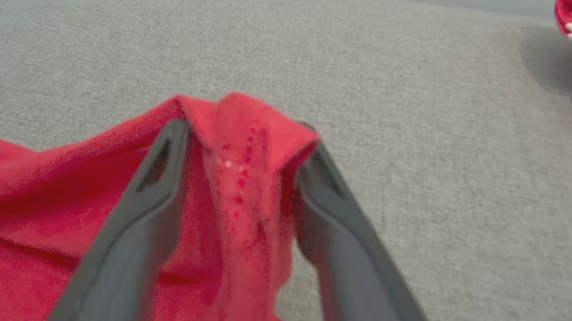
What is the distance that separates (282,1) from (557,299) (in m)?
0.25

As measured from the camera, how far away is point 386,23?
299 mm

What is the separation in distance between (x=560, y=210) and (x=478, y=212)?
0.04 meters

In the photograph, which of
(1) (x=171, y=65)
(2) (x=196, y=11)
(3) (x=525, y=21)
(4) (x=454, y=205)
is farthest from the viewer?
(3) (x=525, y=21)

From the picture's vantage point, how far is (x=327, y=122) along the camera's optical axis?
0.21 metres

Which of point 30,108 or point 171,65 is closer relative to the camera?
point 30,108

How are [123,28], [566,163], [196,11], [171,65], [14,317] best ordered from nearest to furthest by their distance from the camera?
1. [14,317]
2. [566,163]
3. [171,65]
4. [123,28]
5. [196,11]

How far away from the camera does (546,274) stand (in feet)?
0.55

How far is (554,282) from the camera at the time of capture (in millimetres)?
167

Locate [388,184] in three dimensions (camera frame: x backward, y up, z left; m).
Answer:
(-0.188, -0.009, -0.042)

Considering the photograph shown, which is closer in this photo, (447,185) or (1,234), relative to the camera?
(1,234)

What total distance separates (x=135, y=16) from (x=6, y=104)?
10.8 cm

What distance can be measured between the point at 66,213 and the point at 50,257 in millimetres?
16

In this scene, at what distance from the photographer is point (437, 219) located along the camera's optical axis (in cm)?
17.9

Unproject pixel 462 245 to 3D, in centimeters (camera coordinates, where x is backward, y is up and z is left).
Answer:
(-17.3, -3.1, -6.6)

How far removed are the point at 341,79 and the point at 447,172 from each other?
0.08m

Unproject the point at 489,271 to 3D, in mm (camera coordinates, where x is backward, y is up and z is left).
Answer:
(-167, -40, -73)

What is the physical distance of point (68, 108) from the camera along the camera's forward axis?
0.20m

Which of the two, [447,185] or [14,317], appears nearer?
[14,317]

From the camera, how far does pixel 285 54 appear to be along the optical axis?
0.25m

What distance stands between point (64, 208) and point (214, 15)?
17.6cm

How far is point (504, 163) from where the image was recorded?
0.671ft

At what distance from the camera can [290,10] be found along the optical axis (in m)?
0.30
